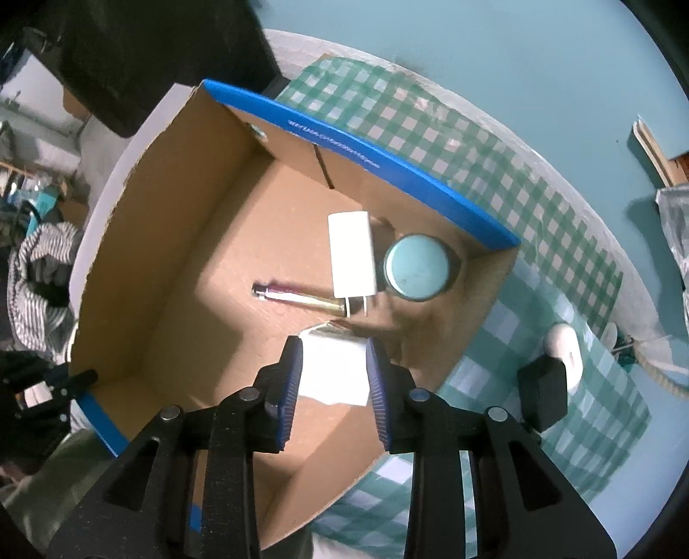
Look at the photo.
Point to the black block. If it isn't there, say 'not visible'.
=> (543, 387)
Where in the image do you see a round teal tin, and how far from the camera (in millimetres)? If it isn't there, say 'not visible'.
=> (416, 267), 157mm
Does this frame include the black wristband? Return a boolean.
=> False
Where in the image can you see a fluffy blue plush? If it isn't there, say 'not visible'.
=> not visible
